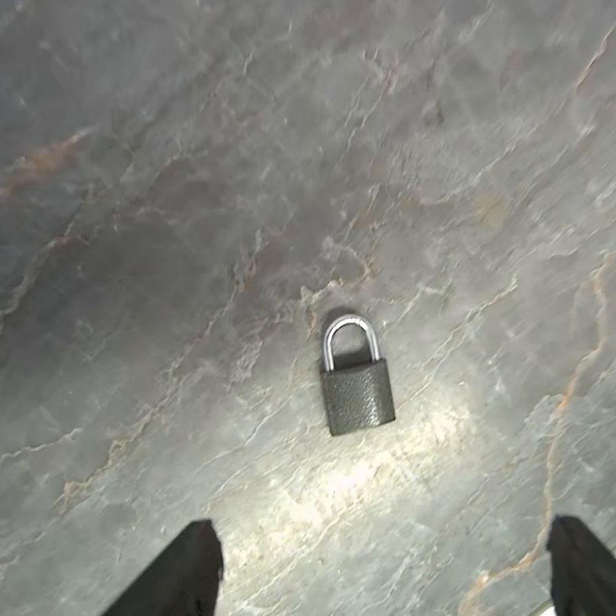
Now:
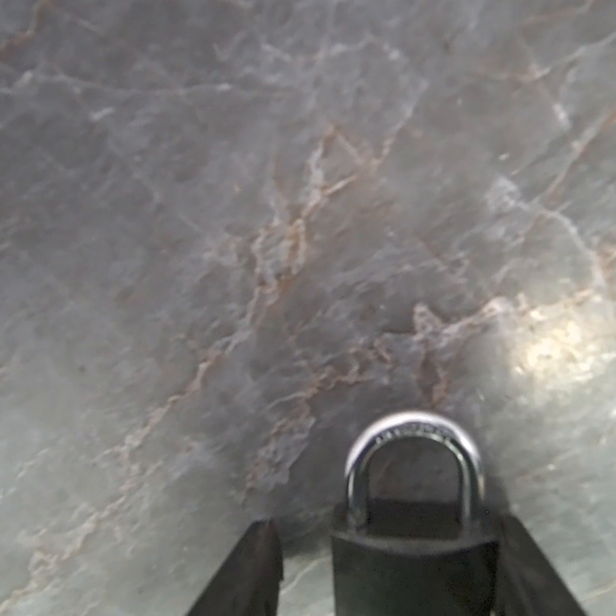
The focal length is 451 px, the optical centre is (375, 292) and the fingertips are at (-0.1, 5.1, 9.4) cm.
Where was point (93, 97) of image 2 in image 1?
[169, 216]
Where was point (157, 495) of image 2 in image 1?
[185, 393]
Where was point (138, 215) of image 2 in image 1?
[185, 258]
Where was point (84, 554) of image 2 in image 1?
[142, 437]
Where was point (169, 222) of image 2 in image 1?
[199, 260]
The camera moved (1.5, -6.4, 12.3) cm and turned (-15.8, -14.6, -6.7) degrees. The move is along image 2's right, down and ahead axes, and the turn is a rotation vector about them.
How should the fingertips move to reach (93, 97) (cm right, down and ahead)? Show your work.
Match in image 1: (169, 216)
Lens distortion: small
Corrected for the turn = (169, 216) rotated by (15.8, 14.6, 6.7) degrees = (301, 72)
Disparity in x = 301 − 93 = 208 px
Pixels from centre = 301 − 375 = -74 px
Depth = (focal length × move right − pixels from centre × move ahead) / disparity = (451 × 1.5 − (-74) × 12.3) / 208 = (676.5 − (-910.2)) / 208 = 1586.7 / 208 = 7.6 cm
Right of the camera ≈ -4.8 cm
Down from the camera ≈ -3.1 cm
Offset = (right, down, depth) − fingertips = (-4.8, -3.1, 7.6) − (-0.1, 5.1, 9.4) = (-4.7, -8.2, -1.8) cm
Would the fingertips close on that exact spot? no
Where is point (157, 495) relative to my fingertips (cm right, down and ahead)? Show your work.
Match in image 1: (185, 393)
Lens distortion: small
Corrected for the turn = (185, 393) rotated by (15.8, 14.6, 6.7) degrees = (310, 250)
Disparity in y = 250 − 495 = -245 px
Pixels from centre = 250 − 292 = -42 px
Depth = (focal length × move down − pixels from centre × move ahead) / disparity = (451 × (-6.4) − (-42) × 12.3) / (-245) = (-2886.4 − (-516.6)) / (-245) = -2369.8 / (-245) = 9.7 cm
Right of the camera ≈ -4.7 cm
Down from the camera ≈ 4.1 cm
Offset = (right, down, depth) − fingertips = (-4.7, 4.1, 9.7) − (-0.1, 5.1, 9.4) = (-4.6, -1.0, 0.3) cm
Would the fingertips close on that exact spot? maybe
